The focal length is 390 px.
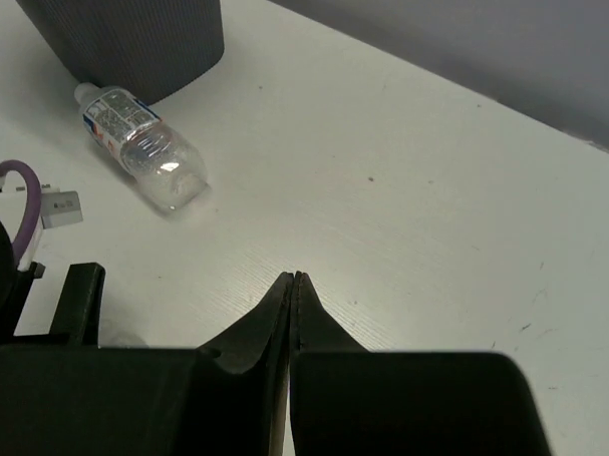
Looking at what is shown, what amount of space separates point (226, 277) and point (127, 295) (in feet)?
0.334

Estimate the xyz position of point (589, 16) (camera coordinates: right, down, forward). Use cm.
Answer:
(32.4, -24.1, 44.4)

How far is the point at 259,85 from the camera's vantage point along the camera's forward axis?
0.555 metres

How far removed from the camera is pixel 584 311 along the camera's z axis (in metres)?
0.406

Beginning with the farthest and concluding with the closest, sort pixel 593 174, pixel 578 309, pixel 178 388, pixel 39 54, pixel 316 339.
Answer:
pixel 39 54
pixel 593 174
pixel 578 309
pixel 316 339
pixel 178 388

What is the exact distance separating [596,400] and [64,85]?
28.83 inches

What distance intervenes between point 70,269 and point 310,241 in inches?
9.48

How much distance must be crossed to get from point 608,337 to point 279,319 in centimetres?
44.5

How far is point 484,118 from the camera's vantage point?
53.6cm

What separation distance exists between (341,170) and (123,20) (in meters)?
0.290

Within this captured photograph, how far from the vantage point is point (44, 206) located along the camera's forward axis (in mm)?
274

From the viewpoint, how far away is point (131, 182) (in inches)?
18.62

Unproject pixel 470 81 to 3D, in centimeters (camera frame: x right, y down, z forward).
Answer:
(24.6, -21.8, 58.2)

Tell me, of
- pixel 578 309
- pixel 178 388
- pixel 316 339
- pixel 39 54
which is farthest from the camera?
pixel 39 54

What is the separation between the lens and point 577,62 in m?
0.484

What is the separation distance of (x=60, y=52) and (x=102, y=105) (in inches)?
4.90

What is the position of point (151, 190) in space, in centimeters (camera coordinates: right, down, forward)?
(-16.8, -4.1, 43.5)

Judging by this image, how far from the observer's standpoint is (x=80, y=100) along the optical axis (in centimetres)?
47.0

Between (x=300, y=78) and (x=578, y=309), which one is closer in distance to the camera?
(x=578, y=309)

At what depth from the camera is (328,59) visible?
584 millimetres

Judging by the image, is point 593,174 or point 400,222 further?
point 593,174

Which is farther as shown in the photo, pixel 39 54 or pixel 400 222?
pixel 39 54

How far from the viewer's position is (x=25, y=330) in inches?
15.21
